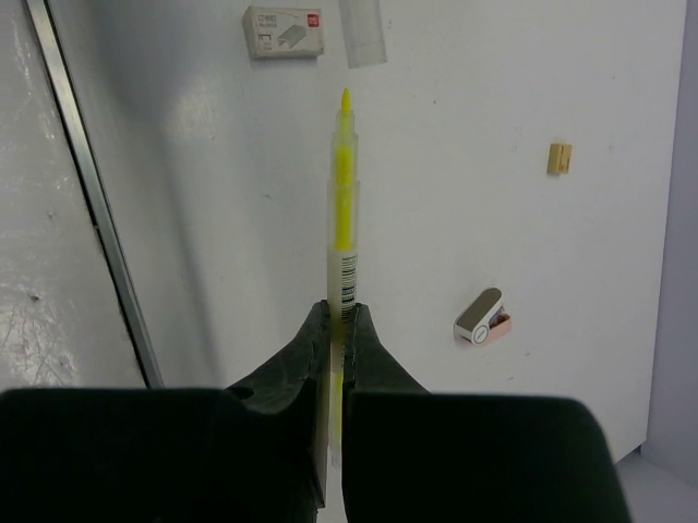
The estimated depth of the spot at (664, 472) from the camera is 72.7 cm.
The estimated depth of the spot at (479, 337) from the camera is 44.8 cm.
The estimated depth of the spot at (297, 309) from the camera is 36.9 cm.
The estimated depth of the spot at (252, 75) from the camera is 31.2 cm.
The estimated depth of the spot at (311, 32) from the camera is 31.2 cm.
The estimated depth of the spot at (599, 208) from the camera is 54.3 cm.
